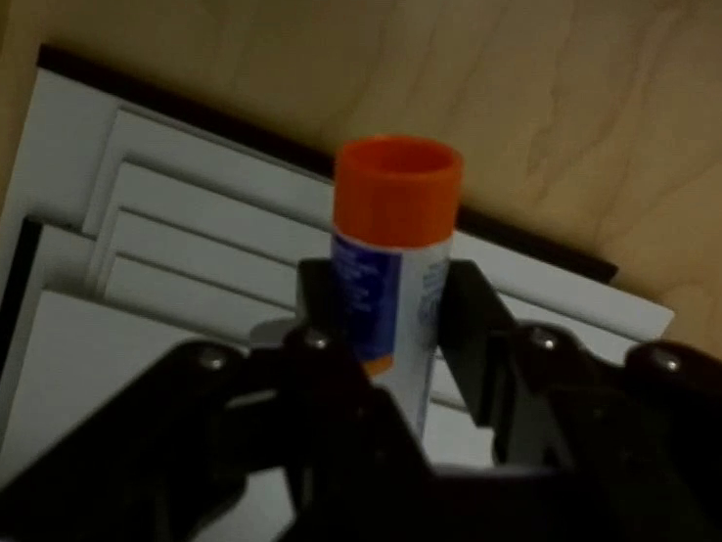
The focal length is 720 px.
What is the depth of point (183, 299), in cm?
27.5
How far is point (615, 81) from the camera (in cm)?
25.7
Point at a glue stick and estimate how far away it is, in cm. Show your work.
Pixel: (398, 197)
Endpoints: (336, 280), (443, 291)
Size in the image = √((443 − 336)² + (291 − 280)²) = 108 px
True size ≈ 2.4 cm
Distance from the camera = focal length × true size / size in the image = 720 × 2.4 / 108 = 16.0 cm
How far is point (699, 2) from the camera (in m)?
0.245
